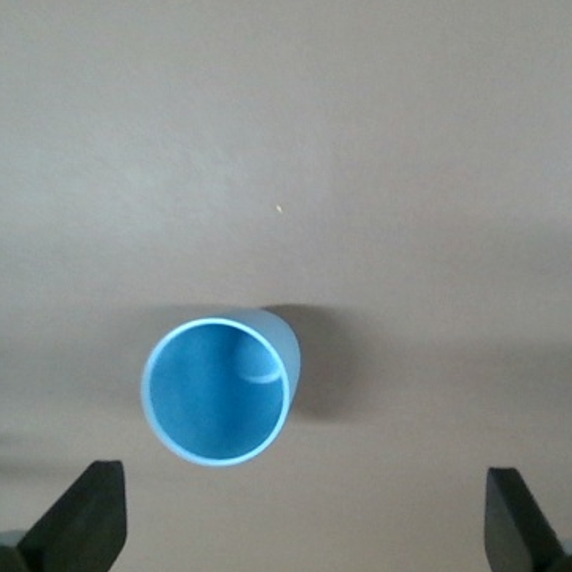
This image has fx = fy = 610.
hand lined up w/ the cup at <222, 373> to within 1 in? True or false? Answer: false
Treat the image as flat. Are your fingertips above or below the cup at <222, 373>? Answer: below
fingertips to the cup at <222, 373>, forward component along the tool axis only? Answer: ~0.241 m
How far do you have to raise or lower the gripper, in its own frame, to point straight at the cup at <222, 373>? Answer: down: 0.029 m
